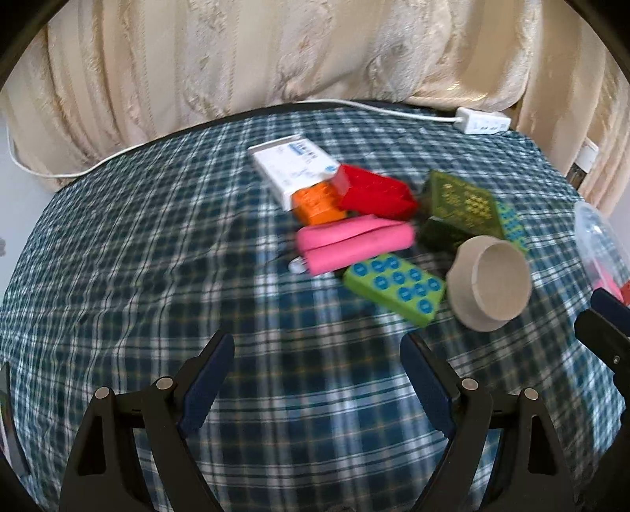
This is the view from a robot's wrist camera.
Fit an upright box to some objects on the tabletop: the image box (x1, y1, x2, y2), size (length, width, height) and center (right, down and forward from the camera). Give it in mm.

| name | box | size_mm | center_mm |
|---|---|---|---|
| beige cup | [447, 236, 532, 332] | [62, 47, 42] | [112, 19, 125] |

